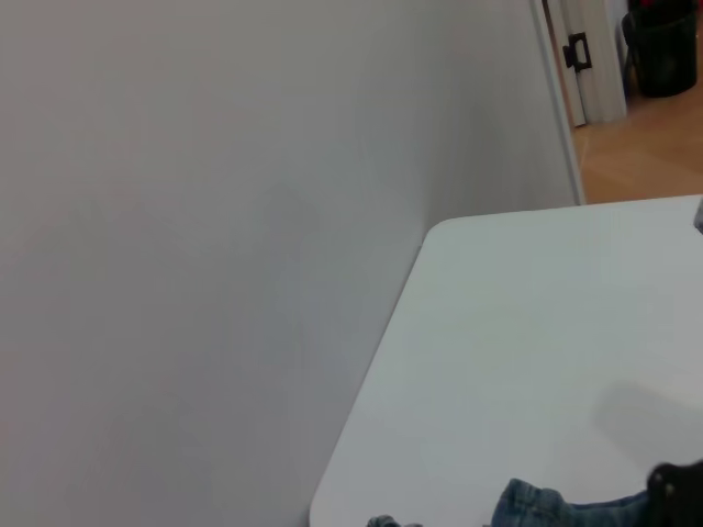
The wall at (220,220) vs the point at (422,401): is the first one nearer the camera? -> yes
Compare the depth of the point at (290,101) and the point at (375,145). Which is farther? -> the point at (375,145)
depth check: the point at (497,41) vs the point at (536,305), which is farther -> the point at (497,41)
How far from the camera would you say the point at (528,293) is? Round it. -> 25 inches
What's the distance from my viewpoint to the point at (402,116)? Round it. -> 29 inches
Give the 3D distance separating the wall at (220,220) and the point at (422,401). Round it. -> 10 inches
